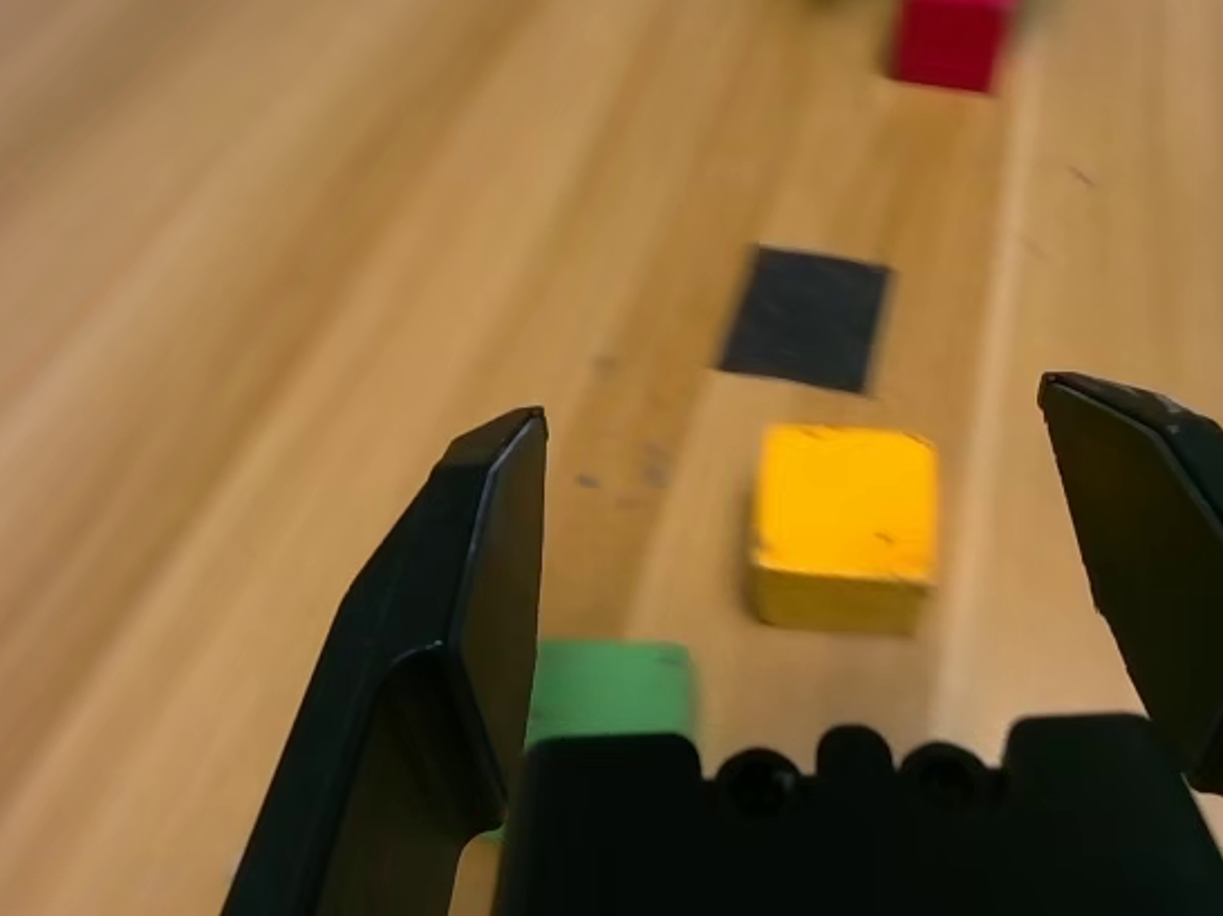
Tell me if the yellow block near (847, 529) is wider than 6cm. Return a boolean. false
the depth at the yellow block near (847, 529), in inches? Around 8.1in.
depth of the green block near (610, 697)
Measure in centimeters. The depth is 18.7cm.
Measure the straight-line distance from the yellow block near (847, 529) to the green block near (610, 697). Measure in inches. They're about 2.6in apart.
